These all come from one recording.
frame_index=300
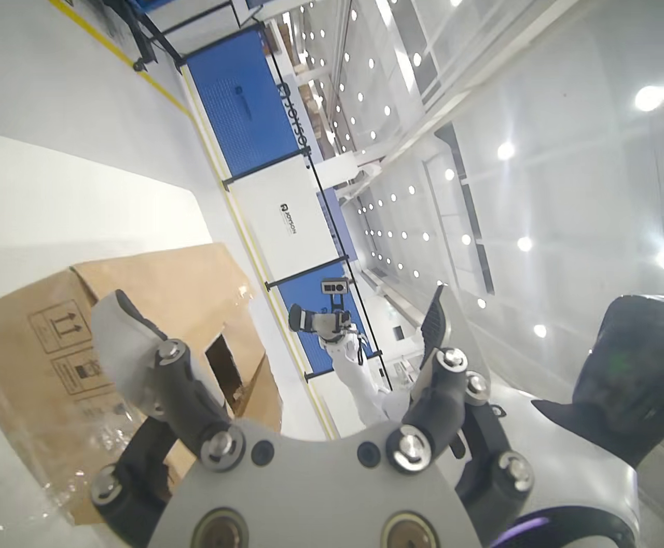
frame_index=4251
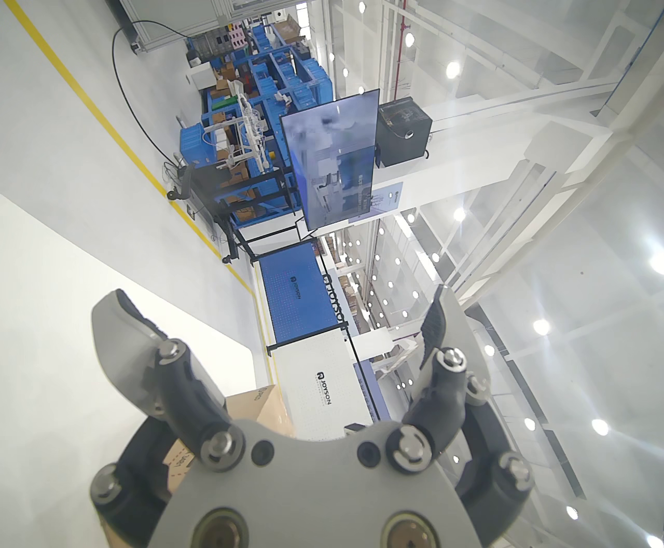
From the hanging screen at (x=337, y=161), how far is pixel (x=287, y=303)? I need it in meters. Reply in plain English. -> A straight line from the hanging screen at (x=337, y=161) to pixel (x=287, y=303) would be 2.13 m long.
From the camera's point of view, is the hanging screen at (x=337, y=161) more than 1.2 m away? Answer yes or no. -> yes
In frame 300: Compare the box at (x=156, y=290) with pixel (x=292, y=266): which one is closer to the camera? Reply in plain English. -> Measured from the camera, the closer of the box at (x=156, y=290) and pixel (x=292, y=266) is the box at (x=156, y=290).
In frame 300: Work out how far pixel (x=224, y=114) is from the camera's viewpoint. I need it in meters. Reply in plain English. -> The camera's distance to pixel (x=224, y=114) comes out to 2.87 m.
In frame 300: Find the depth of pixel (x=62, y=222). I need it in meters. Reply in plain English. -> The camera's distance to pixel (x=62, y=222) comes out to 0.32 m.
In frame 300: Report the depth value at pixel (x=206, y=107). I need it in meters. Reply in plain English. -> Seen from the camera, pixel (x=206, y=107) lies at a depth of 2.86 m.
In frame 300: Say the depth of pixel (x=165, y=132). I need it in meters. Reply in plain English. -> The distance between the lens and pixel (x=165, y=132) is 2.04 m.
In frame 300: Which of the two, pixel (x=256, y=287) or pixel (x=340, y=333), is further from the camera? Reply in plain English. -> Comparing pixel (x=256, y=287) with pixel (x=340, y=333), the object at greater depth is pixel (x=256, y=287).
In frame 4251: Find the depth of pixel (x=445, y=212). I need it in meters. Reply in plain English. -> Measured from the camera, pixel (x=445, y=212) is 5.31 m away.
